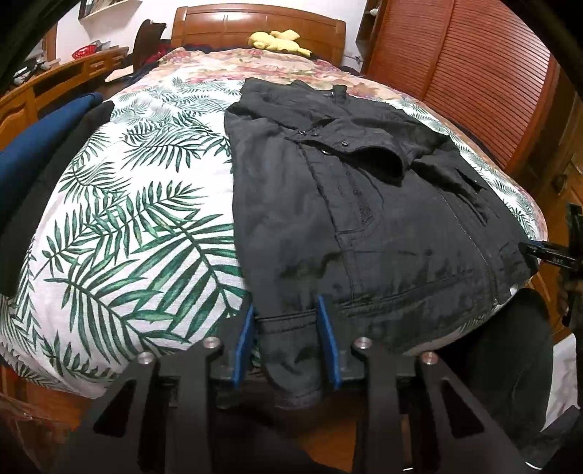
Q1. depth from camera for the spot at pixel (254, 204)
A1. 6.0in.

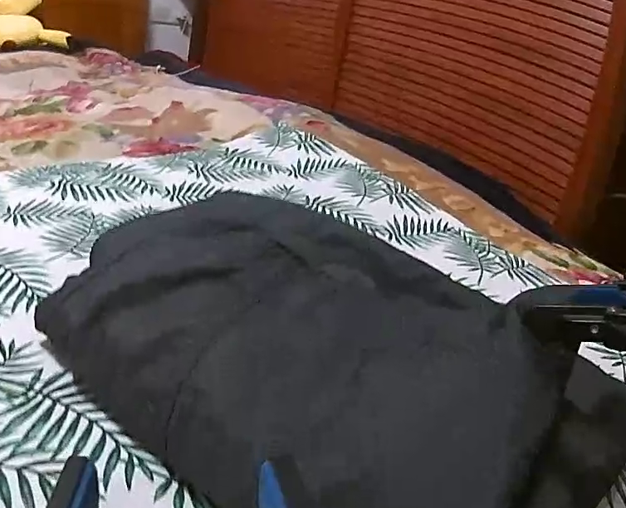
Q2. depth from camera for the spot at pixel (158, 173)
A2. 27.3in.

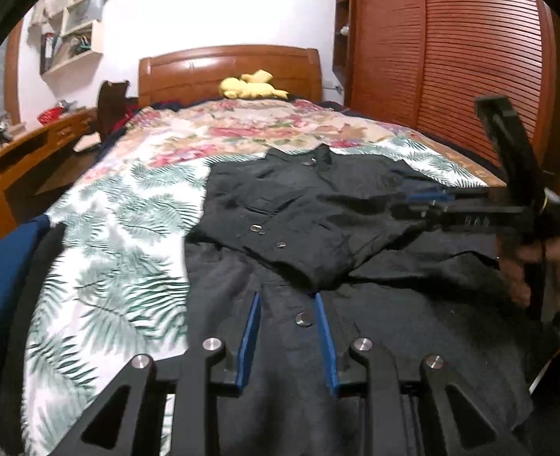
Q3. depth from camera for the spot at pixel (177, 292)
A3. 9.2in.

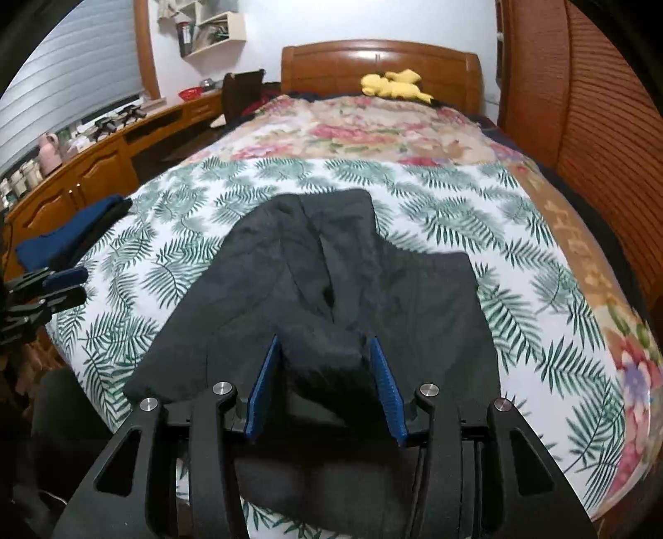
Q4. depth from camera for the spot at pixel (264, 365)
A4. 3.5in.

